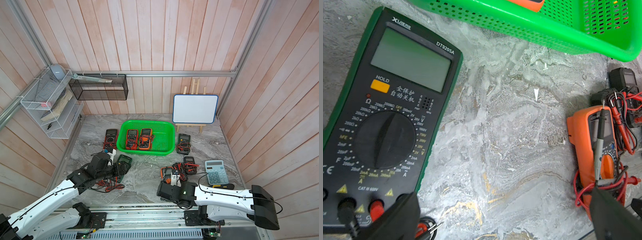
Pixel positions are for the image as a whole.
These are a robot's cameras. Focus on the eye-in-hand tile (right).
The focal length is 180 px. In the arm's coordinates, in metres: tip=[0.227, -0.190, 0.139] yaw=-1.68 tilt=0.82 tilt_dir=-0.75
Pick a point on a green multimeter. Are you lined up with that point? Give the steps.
Green multimeter: at (380, 125)
Going straight down, the gripper lands at: (442, 161)
Offset right in the picture ≈ -0.058 m
Offset up in the picture ≈ 0.036 m
Picture right, in the arm's axes = (cos(yaw), sin(yaw)) = (cos(-1.68), sin(-1.68)) = (-0.109, -0.994)
Picture up, in the arm's axes = (-sin(yaw), cos(yaw)) = (0.994, -0.109)
Move = offset right × picture right + offset up × picture up = -0.058 × (-0.109, -0.994) + 0.036 × (0.994, -0.109) = (0.042, 0.054) m
Goal = tip + move = (0.227, -0.190) + (0.042, 0.054) = (0.269, -0.136) m
Length of the move = √(0.042² + 0.054²) = 0.068 m
Lined up (within 0.02 m)? 0.068 ≥ 0.02, so no
